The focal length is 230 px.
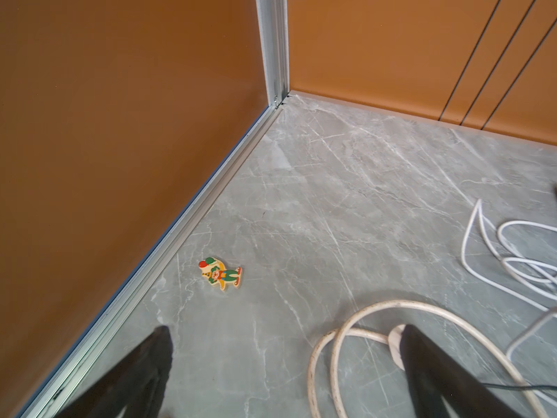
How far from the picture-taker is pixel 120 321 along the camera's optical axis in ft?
0.89

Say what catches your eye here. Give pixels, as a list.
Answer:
- beige cord (366, 311)

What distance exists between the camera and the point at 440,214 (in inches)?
12.12

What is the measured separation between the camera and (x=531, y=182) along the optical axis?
32.5 cm

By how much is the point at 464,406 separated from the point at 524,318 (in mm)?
272

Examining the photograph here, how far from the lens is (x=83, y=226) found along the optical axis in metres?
0.25

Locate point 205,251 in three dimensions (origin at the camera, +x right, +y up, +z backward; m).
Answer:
(-0.094, -0.051, -0.308)

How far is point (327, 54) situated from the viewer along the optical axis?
453 millimetres

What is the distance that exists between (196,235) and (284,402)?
207 millimetres

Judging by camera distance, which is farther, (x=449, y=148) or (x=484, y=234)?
(x=449, y=148)

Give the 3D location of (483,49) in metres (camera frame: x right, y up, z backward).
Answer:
(0.316, 0.229, -0.345)

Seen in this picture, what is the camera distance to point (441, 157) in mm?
365

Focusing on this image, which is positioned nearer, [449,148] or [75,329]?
[75,329]

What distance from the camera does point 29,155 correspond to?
0.20 metres

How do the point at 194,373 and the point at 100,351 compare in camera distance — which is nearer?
the point at 194,373

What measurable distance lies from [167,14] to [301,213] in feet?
0.88

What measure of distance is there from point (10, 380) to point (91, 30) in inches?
12.00

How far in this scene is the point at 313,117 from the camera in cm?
44.8
